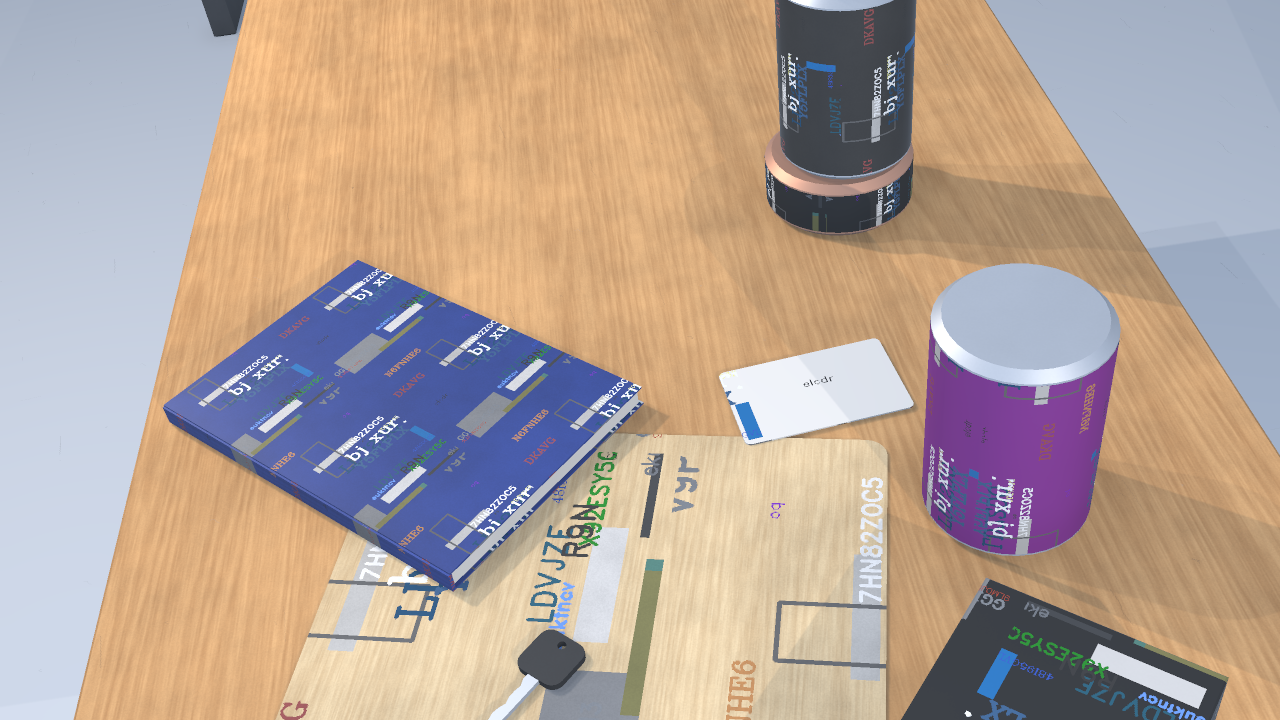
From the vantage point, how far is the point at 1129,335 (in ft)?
2.259

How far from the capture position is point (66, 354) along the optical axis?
1963 millimetres

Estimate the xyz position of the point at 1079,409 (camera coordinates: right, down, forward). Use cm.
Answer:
(17.3, 1.9, 53.3)

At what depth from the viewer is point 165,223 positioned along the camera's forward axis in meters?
2.190

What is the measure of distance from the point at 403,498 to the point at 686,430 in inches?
5.58

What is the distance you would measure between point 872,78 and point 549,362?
22.5 centimetres

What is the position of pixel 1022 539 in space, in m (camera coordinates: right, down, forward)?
(0.164, 0.077, 0.580)

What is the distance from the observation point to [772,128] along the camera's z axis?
2.838ft

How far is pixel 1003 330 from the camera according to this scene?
538mm

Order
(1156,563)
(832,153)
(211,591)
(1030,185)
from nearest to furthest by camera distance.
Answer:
1. (1156,563)
2. (211,591)
3. (832,153)
4. (1030,185)

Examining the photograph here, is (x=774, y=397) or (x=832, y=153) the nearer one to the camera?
(x=774, y=397)

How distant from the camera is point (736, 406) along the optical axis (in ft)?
2.221

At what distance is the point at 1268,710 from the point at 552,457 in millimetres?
323

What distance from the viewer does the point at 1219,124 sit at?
2090mm

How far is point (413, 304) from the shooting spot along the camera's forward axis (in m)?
0.747

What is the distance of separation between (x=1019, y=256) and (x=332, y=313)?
380 millimetres

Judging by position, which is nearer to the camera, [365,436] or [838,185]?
[365,436]
